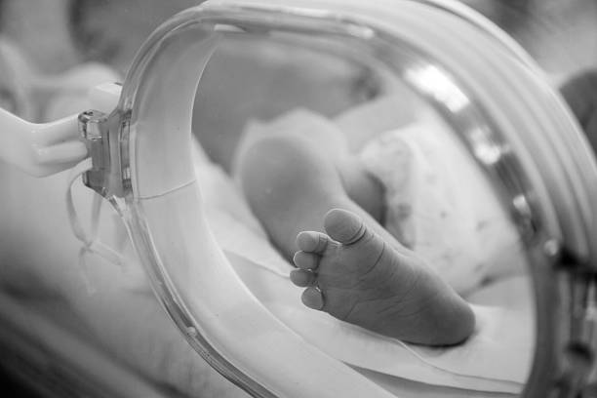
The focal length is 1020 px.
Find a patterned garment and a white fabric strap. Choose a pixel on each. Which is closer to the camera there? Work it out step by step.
Patterned garment: at (442, 206), depth ≈ 52.6 cm
White fabric strap: at (95, 224), depth ≈ 44.9 cm
Compare the depths: 44.9 < 52.6
Closer to the camera: white fabric strap
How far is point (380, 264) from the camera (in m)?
0.404
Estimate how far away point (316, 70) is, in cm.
66.3
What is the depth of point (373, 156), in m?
0.551
